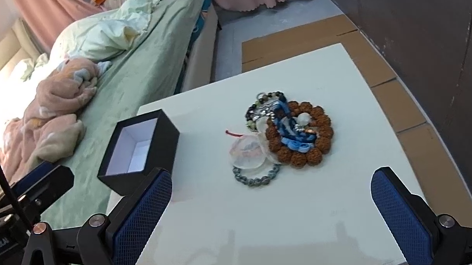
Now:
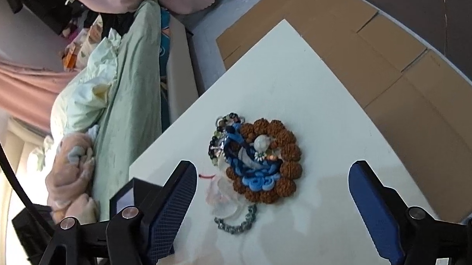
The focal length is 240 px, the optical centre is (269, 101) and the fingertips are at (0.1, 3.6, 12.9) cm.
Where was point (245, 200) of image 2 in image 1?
[274, 158]
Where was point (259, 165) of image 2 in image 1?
[296, 134]
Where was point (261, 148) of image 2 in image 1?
[303, 121]
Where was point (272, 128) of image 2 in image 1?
[315, 111]
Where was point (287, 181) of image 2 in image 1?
[318, 151]
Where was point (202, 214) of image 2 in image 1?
[220, 163]
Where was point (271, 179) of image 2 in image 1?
[307, 145]
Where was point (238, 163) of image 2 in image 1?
[282, 125]
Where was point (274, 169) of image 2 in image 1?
[311, 139]
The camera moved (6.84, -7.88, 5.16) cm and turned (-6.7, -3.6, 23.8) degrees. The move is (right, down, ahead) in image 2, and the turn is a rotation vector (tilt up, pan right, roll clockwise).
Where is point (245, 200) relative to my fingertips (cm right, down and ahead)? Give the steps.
Same point in image 1: (274, 158)
Lens distortion: small
Corrected for the turn = (274, 158) rotated by (6.7, 3.6, -23.8) degrees = (305, 120)
Disparity in y = 120 - 200 = -80 px
Pixels from centre = 120 - 101 = 19 px
Depth = (focal length * move down - pixels from centre * move ahead) / disparity = (240 * (-7.88) - 19 * 5.16) / (-80) = (-1891.2 - 98.04) / (-80) = -1989.24 / (-80) = 24.9 cm
Right of the camera ≈ -2.7 cm
Down from the camera ≈ 11.0 cm
Offset = (right, down, depth) - fingertips = (-2.7, 11.0, 24.9) - (0.1, 3.6, 12.9) = (-2.8, 7.4, 12.0) cm
Would closing now pinch that exact spot? no
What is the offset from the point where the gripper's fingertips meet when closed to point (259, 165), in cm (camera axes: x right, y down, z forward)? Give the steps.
Same point in image 1: (296, 134)
Lens distortion: small
Corrected for the turn = (296, 134) rotated by (6.7, 3.6, -23.8) degrees = (316, 90)
Disparity in y = 90 - 165 = -75 px
Pixels from centre = 90 - 101 = -11 px
Depth = (focal length * move down - pixels from centre * move ahead) / disparity = (240 * (-7.88) - (-11) * 5.16) / (-75) = (-1891.2 - (-56.76)) / (-75) = -1834.44 / (-75) = 24.5 cm
Right of the camera = (x - centre x) * depth / focal length = (259 - 269) * 24.5 / 240 = -1.0 cm
Down from the camera = (y - centre y) * depth / focal length = (165 - 101) * 24.5 / 240 = 6.5 cm
Offset = (right, down, depth) - fingertips = (-1.0, 6.5, 24.5) - (0.1, 3.6, 12.9) = (-1.1, 2.9, 11.6) cm
Would closing now pinch that exact spot? no
